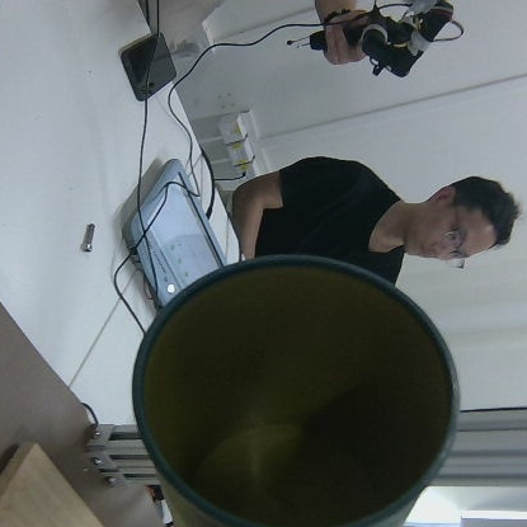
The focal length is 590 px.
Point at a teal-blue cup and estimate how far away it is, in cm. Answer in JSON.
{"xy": [295, 386], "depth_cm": 19.5}
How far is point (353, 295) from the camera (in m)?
0.162
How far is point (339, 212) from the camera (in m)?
1.565
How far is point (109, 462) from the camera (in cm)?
57.6
